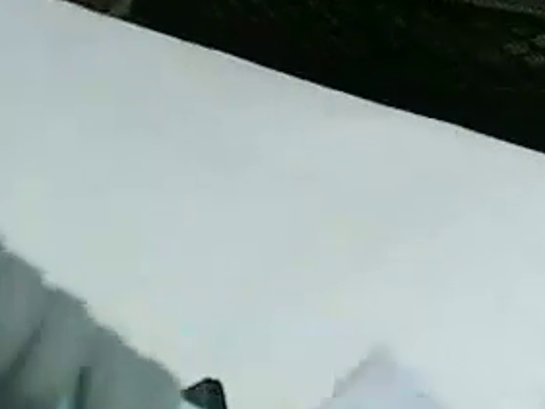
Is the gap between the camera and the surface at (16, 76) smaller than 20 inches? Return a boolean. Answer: True
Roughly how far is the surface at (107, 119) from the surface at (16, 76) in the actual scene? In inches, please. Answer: 1.9
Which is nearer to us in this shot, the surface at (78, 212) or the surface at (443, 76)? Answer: surface at (78, 212)
